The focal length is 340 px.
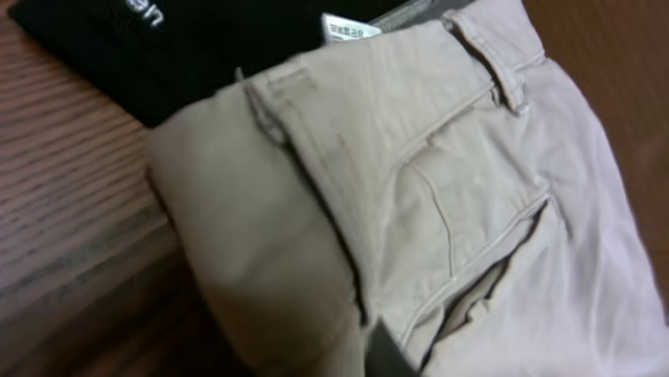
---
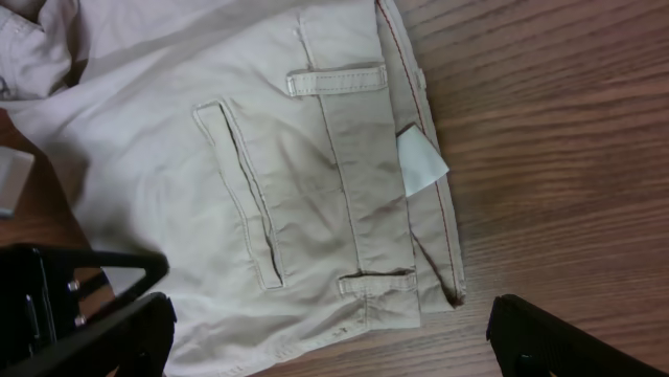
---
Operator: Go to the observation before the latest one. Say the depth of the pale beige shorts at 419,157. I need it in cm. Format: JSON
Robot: {"value_cm": 14.5}
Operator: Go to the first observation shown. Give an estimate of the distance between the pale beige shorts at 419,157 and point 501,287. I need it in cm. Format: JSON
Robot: {"value_cm": 6.9}
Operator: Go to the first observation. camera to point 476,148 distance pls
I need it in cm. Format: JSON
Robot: {"value_cm": 15.3}
